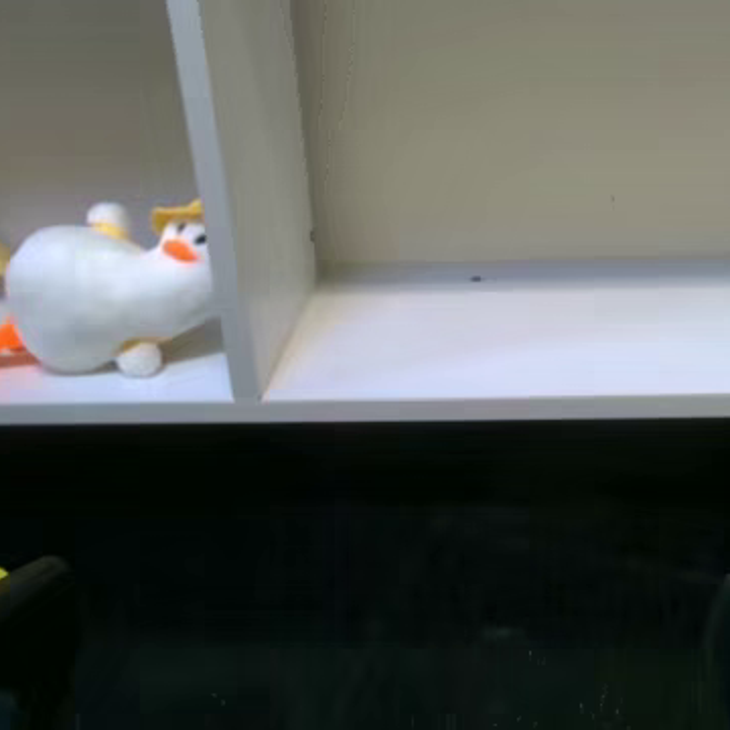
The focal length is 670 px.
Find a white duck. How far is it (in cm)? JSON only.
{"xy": [108, 297], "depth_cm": 32.1}
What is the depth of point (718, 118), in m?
0.42
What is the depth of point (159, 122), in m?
0.42
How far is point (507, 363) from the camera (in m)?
0.34
